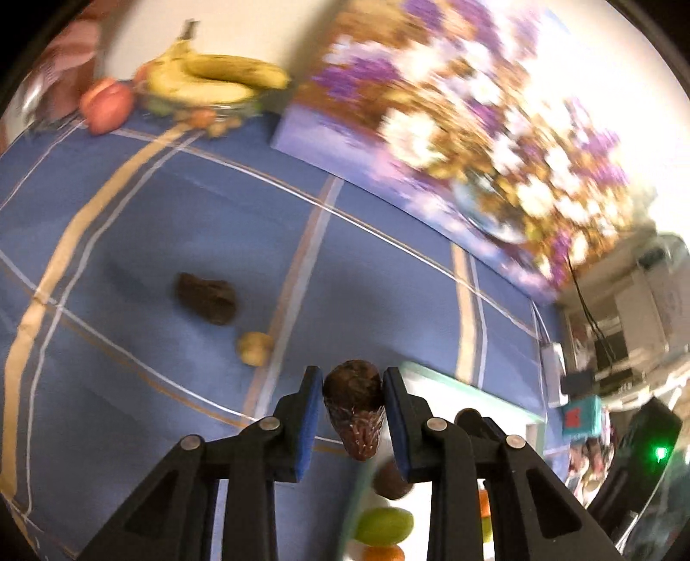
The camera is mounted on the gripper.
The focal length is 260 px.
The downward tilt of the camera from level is 53 deg.
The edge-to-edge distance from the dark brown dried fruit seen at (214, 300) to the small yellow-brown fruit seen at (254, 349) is 1.4 cm.
